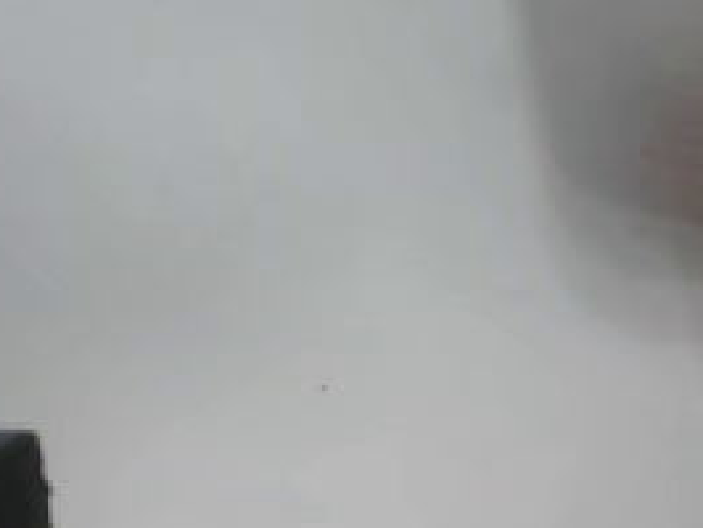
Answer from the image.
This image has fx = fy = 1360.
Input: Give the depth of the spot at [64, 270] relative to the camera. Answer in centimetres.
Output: Estimated at 46.1 cm.
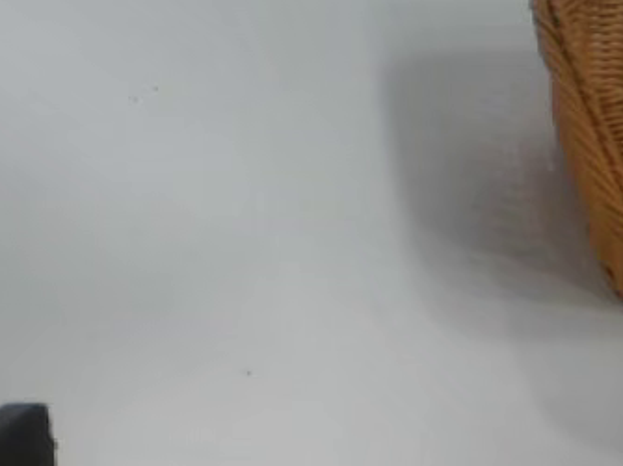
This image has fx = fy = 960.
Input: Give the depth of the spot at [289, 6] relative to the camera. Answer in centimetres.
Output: Estimated at 59.4 cm.
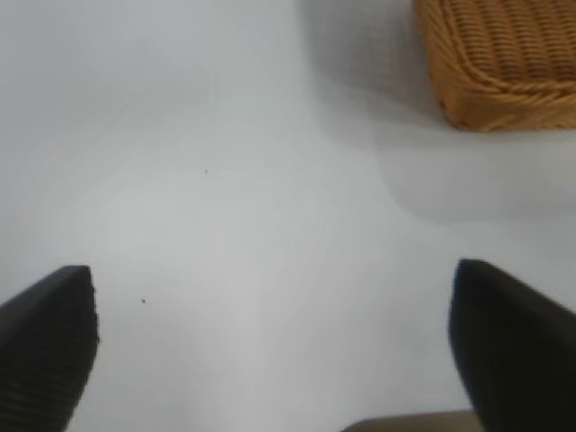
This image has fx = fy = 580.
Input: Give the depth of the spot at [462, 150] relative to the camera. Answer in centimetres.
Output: Estimated at 42.2 cm.
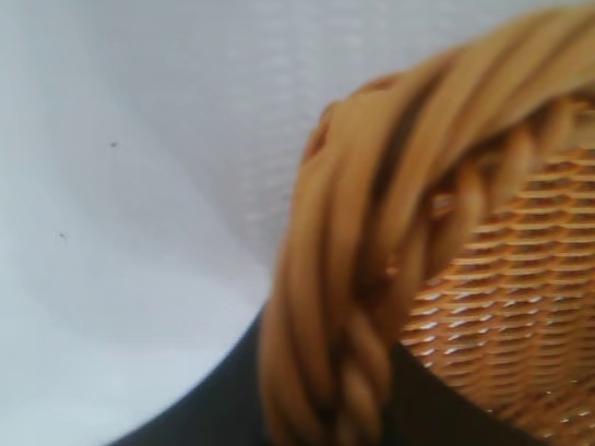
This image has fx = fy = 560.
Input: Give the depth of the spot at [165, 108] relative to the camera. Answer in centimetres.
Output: Estimated at 19.1 cm.
